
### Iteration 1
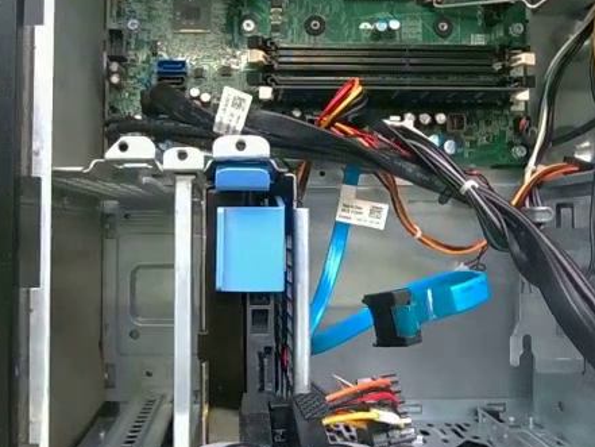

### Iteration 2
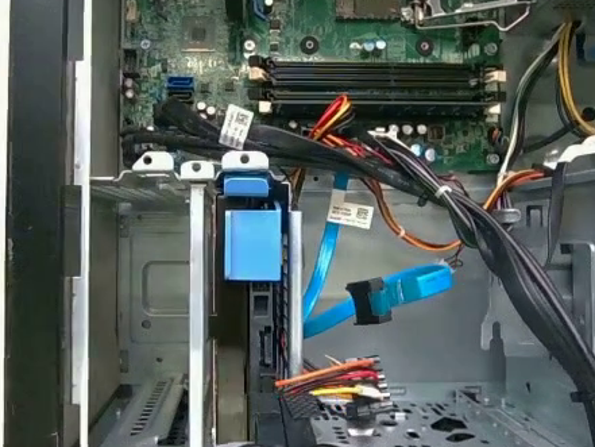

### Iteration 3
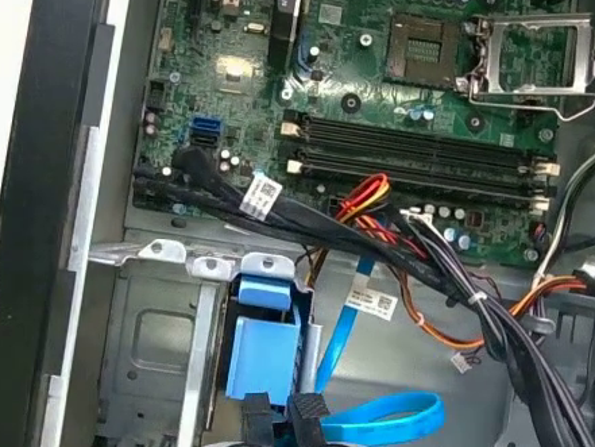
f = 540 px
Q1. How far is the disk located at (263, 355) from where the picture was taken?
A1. Approx. 6.8 inches.

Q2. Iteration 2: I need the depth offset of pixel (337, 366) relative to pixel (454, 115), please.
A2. Approx. -5.7 inches.

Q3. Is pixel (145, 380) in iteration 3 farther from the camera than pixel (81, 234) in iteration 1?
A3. Yes.

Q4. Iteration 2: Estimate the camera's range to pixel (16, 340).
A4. Approx. 6.8 inches.

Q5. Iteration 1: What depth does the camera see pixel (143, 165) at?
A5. Approx. 6.7 inches.

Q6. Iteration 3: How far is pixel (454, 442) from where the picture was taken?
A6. Approx. 13.4 inches.

